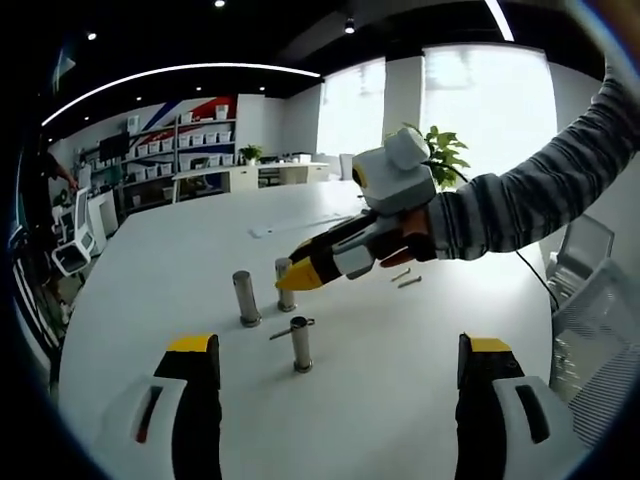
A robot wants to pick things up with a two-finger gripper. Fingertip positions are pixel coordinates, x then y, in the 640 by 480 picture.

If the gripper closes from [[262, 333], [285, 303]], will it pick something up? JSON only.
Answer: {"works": false, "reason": "misses"}

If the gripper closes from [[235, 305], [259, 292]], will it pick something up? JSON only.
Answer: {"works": true}

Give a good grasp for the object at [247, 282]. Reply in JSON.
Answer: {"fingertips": [[228, 301], [263, 295]]}

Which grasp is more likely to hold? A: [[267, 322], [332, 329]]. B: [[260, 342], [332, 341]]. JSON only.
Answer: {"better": "B", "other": "slips"}

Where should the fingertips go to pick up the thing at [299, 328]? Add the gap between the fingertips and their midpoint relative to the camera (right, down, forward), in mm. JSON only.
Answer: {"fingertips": [[263, 357], [331, 334]], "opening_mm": 65, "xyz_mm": [-30, 87, 166]}

